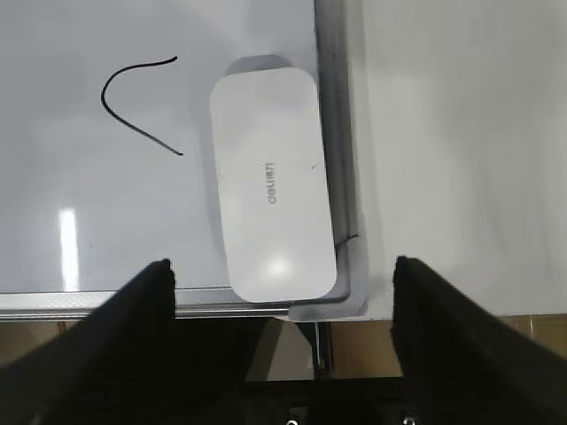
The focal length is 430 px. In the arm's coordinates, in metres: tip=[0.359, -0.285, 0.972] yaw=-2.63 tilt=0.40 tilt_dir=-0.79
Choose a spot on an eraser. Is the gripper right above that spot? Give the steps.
Eraser: pixel (272, 181)
Spot straight below the gripper: (300, 233)
Gap right in the image ≈ -0.015 m
Gap up in the image ≈ 0.028 m
Image right, in the arm's axes = (cos(yaw), sin(yaw)) = (cos(-2.63), sin(-2.63)) = (-0.872, -0.490)
Image up, in the arm's axes = (-sin(yaw), cos(yaw)) = (0.490, -0.872)
Move = gap right × image right + gap up × image up = -0.015 × (-0.872, -0.490) + 0.028 × (0.490, -0.872) = (0.027, -0.017) m
Goal = tip + move = (0.359, -0.285) + (0.027, -0.017) = (0.386, -0.302) m
Distance to move = √(0.027² + (-0.017)²) = 0.032 m
Lined up (within 0.02 m)? 0.032 ≥ 0.02, so no
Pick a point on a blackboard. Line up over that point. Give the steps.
Blackboard: pixel (53, 106)
Spot straight below the gripper: (300, 233)
Gap right in the image ≈ -0.162 m
Gap up in the image ≈ 0.076 m
Image right, in the arm's axes = (cos(yaw), sin(yaw)) = (cos(-2.63), sin(-2.63)) = (-0.872, -0.490)
Image up, in the arm's axes = (-sin(yaw), cos(yaw)) = (0.490, -0.872)
Move = gap right × image right + gap up × image up = -0.162 × (-0.872, -0.490) + 0.076 × (0.490, -0.872) = (0.179, 0.013) m
Goal = tip + move = (0.359, -0.285) + (0.179, 0.013) = (0.538, -0.272) m
Distance to move = √(0.179² + 0.013²) = 0.179 m
Lined up before the move (within 0.02 m)? 0.179 ≥ 0.02, so no
